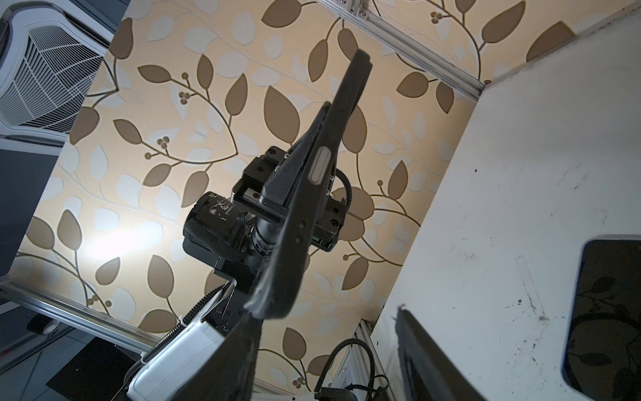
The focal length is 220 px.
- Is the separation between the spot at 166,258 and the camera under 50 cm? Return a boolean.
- false
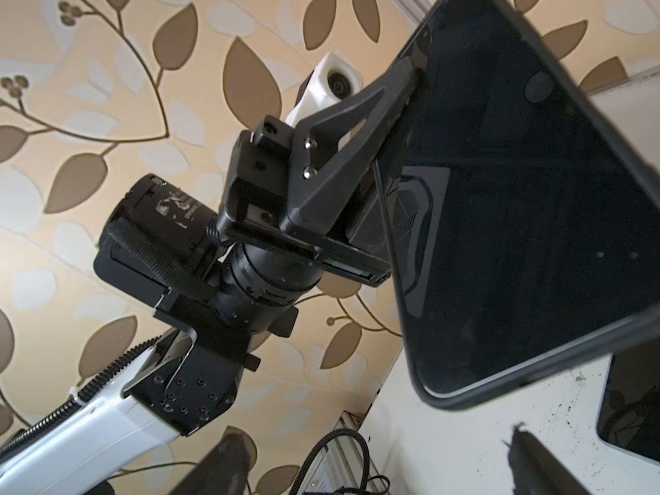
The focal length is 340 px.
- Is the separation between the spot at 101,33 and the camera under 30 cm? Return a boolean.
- false
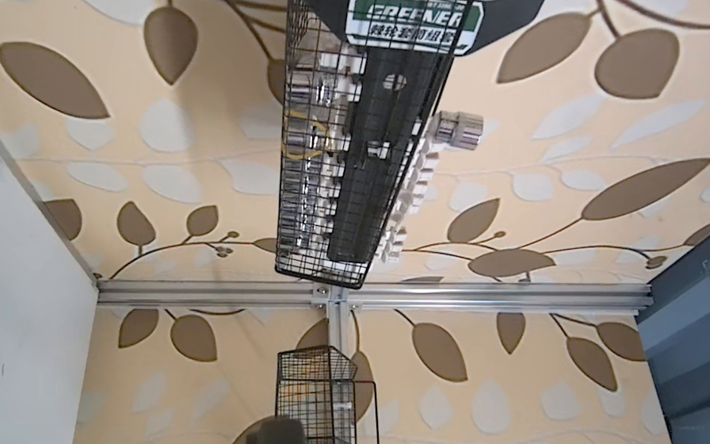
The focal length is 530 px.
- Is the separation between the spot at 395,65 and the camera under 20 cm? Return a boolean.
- false
